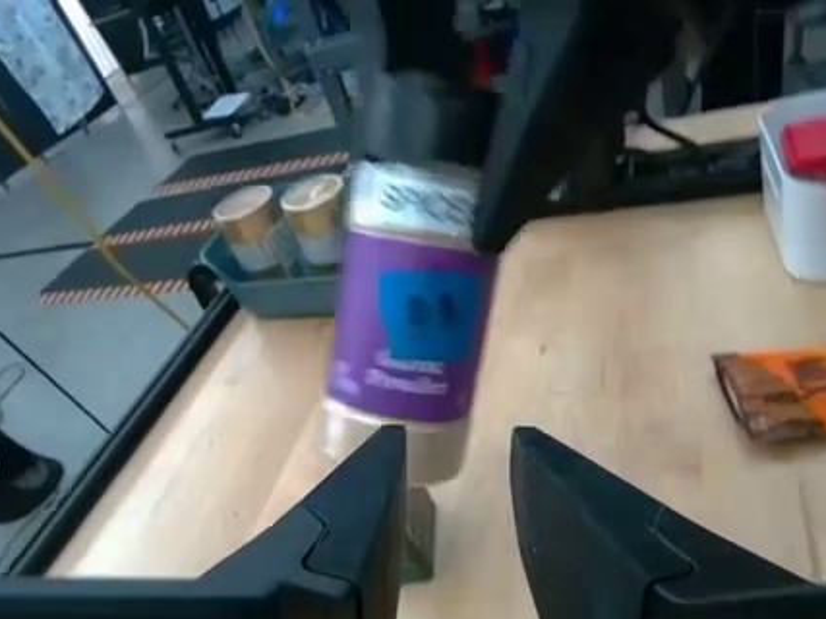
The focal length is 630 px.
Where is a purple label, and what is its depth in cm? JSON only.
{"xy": [416, 287], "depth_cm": 16.6}
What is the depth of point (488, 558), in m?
0.36
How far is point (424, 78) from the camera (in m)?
0.17
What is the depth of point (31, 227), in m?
3.88
